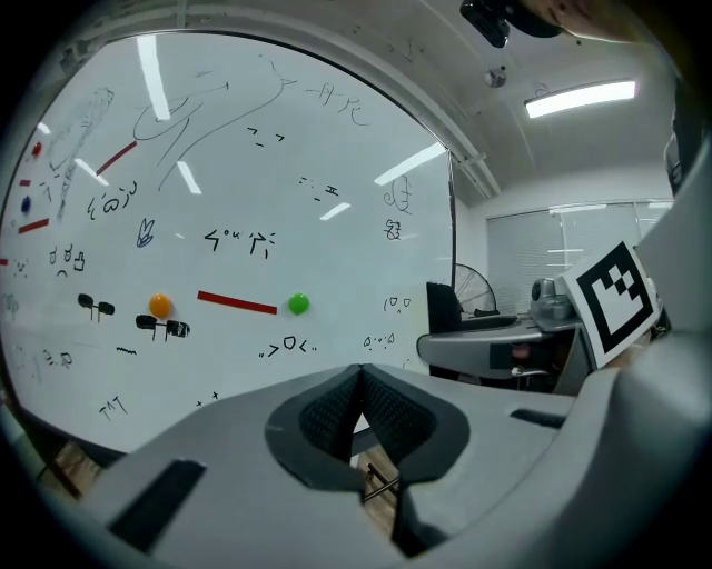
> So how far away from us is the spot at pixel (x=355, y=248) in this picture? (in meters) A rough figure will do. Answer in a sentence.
From the lens, the spot at pixel (x=355, y=248) is about 0.29 meters away.
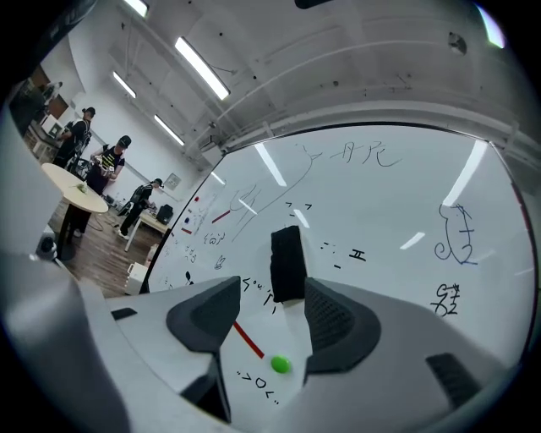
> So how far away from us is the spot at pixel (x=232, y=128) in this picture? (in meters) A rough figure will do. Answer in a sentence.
From the lens, the spot at pixel (x=232, y=128) is about 2.58 meters away.
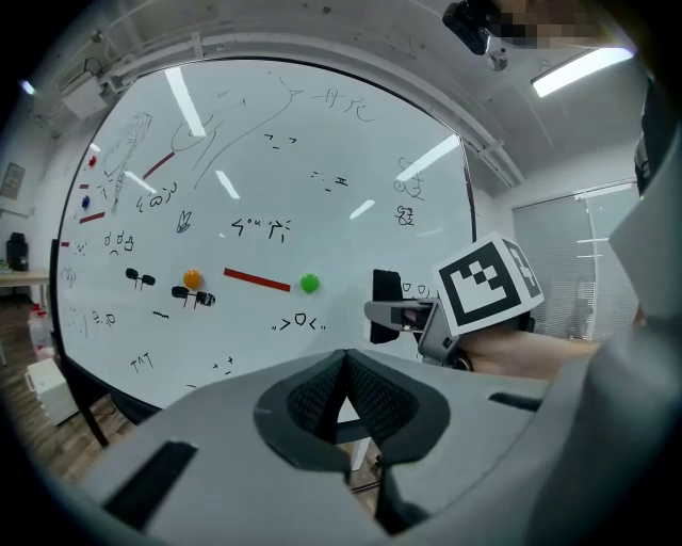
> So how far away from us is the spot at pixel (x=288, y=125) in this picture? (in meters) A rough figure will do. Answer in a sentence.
From the lens, the spot at pixel (x=288, y=125) is about 0.24 meters away.
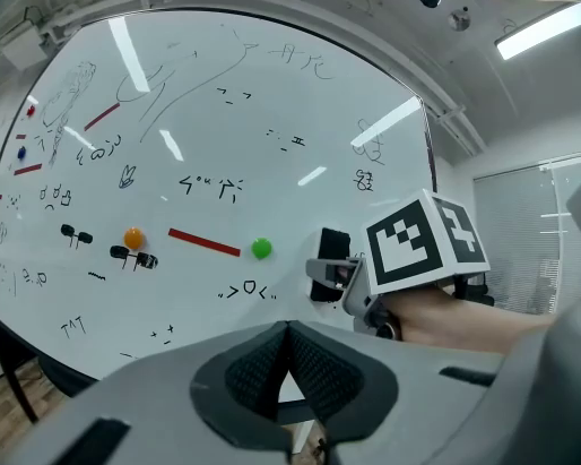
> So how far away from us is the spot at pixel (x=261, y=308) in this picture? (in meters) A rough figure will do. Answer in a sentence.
From the lens, the spot at pixel (x=261, y=308) is about 0.25 meters away.
